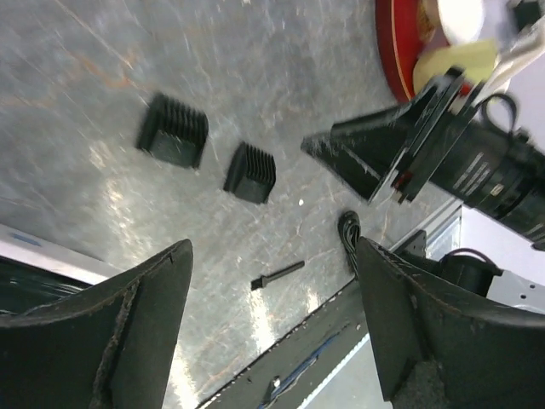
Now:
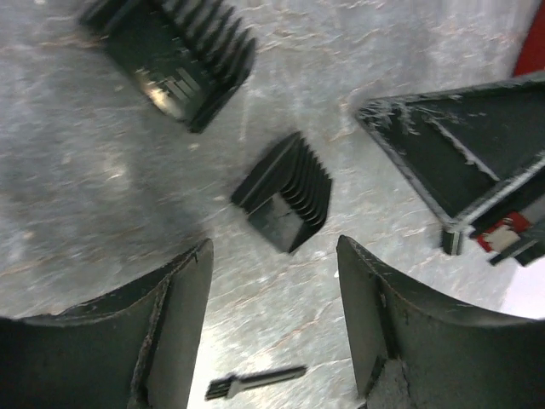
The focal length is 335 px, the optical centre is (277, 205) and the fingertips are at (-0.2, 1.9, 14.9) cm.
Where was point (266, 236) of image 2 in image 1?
[248, 199]
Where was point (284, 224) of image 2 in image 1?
[255, 190]
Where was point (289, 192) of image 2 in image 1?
[251, 174]
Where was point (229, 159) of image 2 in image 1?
[215, 172]
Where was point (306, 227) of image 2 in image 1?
[268, 186]
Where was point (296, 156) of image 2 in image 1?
[246, 155]
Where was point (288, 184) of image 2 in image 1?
[248, 171]
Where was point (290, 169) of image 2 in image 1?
[246, 163]
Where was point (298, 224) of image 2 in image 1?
[263, 187]
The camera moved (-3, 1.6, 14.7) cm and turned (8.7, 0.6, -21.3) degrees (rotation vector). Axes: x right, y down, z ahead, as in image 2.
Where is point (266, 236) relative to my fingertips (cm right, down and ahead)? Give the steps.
Match in image 1: (248, 199)
Lens distortion: small
Corrected for the turn = (248, 199) rotated by (-8.7, -0.6, 21.3) degrees = (239, 238)
Disparity in x = 239 − 266 = -27 px
Pixels from centre = 239 − 277 = -38 px
Depth = (focal length × move right − pixels from centre × move ahead) ÷ disparity = (335 × (-3) − (-38) × 14.7) ÷ (-27) = (-1005 − (-558.6)) ÷ (-27) = -446.4 ÷ (-27) = 16.5 cm
Right of the camera = (x − centre x) × depth ÷ focal length = (266 − 277) × 16.5 ÷ 335 = -0.5 cm
Down from the camera = (y − centre y) × depth ÷ focal length = (236 − 205) × 16.5 ÷ 335 = 1.5 cm
From the fingertips = (right, down, depth) − fingertips = (-0.5, 1.5, 16.5) − (-0.2, 1.9, 14.9) = (-0.3, -0.4, 1.6) cm
Between the fingers? maybe
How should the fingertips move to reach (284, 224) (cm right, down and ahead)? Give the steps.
Match in image 1: (255, 190)
Lens distortion: small
Corrected for the turn = (255, 190) rotated by (-8.7, -0.6, 21.3) degrees = (249, 232)
Disparity in x = 249 − 284 = -35 px
Pixels from centre = 249 − 277 = -28 px
Depth = (focal length × move right − pixels from centre × move ahead) ÷ disparity = (335 × (-3) − (-28) × 14.7) ÷ (-35) = (-1005 − (-411.6)) ÷ (-35) = -593.4 ÷ (-35) = 17.0 cm
Right of the camera = (x − centre x) × depth ÷ focal length = (284 − 277) × 17.0 ÷ 335 = 0.4 cm
Down from the camera = (y − centre y) × depth ÷ focal length = (224 − 205) × 17.0 ÷ 335 = 1.0 cm
From the fingertips = (right, down, depth) − fingertips = (0.4, 1.0, 17.0) − (-0.2, 1.9, 14.9) = (0.6, -0.9, 2.1) cm
Between the fingers? no
